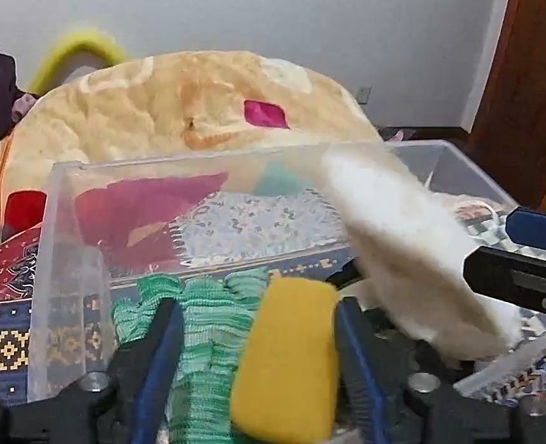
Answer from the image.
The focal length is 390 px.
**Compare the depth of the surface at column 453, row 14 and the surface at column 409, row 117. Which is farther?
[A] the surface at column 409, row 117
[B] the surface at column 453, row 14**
A

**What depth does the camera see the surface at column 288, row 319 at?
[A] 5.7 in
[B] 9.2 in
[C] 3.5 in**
A

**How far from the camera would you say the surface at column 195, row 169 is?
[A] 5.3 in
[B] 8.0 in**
B

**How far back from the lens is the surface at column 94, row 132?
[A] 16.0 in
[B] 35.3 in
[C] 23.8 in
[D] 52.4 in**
C

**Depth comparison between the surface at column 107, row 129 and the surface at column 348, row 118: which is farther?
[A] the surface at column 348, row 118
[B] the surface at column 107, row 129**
A

